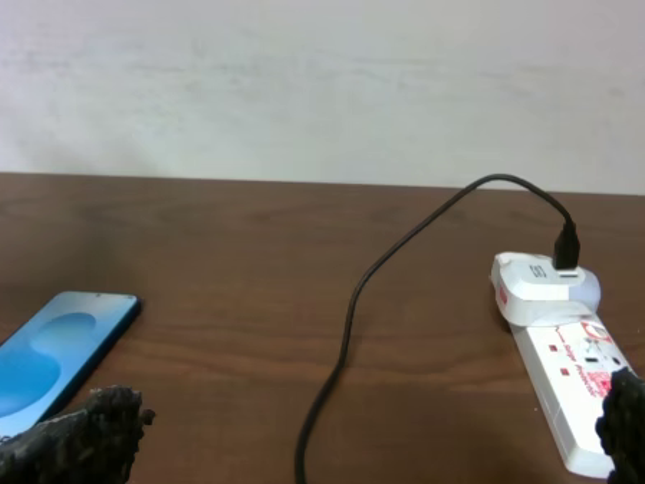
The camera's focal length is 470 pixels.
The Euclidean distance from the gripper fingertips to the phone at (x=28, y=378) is 0.31 m.
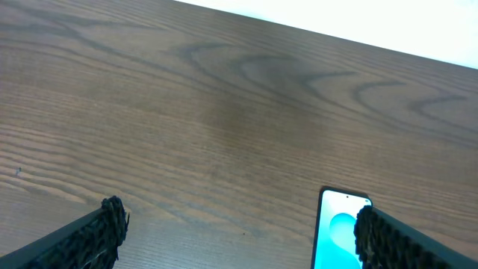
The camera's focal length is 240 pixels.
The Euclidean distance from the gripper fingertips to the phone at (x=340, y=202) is 0.29 m.
